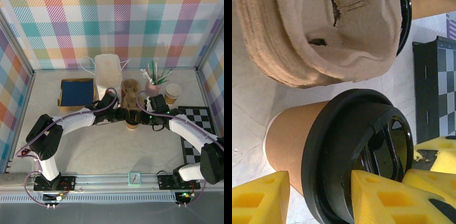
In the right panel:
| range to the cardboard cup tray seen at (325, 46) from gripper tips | 86 mm. |
